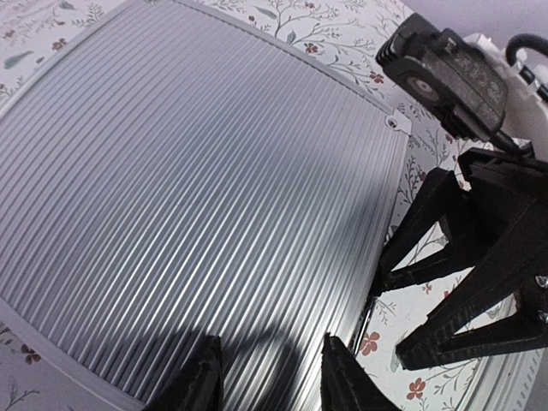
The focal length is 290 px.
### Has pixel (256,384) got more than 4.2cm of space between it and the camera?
yes

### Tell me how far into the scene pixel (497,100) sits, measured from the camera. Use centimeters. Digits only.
8

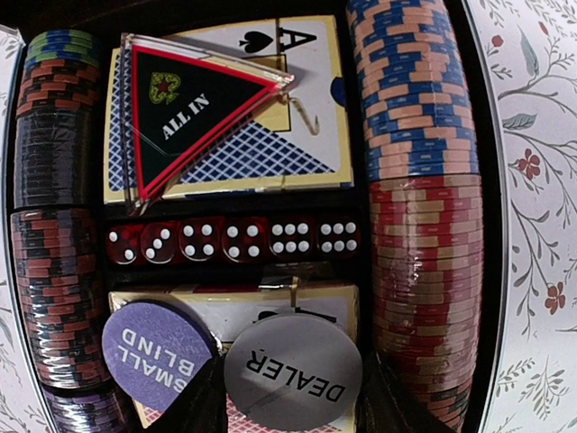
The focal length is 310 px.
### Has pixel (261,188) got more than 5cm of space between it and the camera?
yes

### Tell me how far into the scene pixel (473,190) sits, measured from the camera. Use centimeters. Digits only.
8

